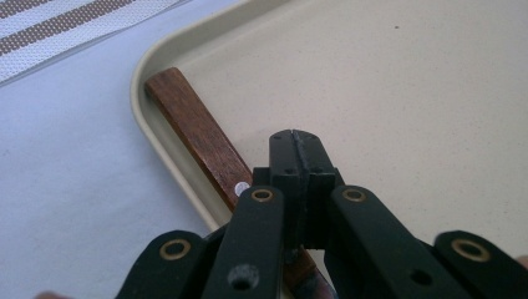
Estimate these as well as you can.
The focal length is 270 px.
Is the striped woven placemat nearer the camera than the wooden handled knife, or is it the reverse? wooden handled knife
